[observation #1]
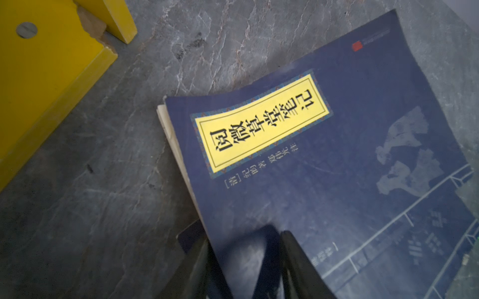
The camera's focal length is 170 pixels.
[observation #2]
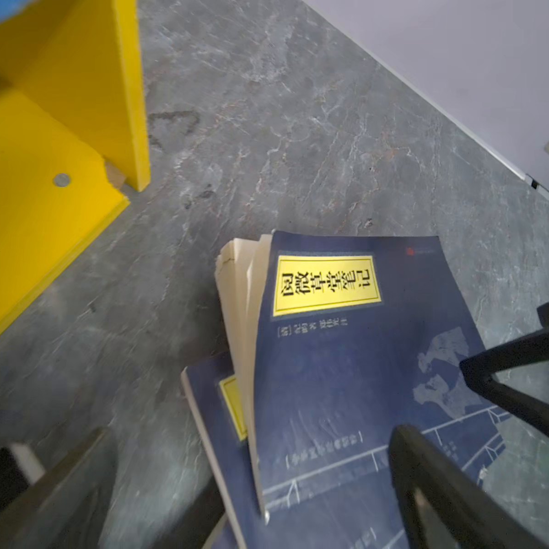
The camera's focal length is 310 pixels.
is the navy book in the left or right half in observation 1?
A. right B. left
A
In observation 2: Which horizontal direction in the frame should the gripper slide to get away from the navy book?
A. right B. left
B
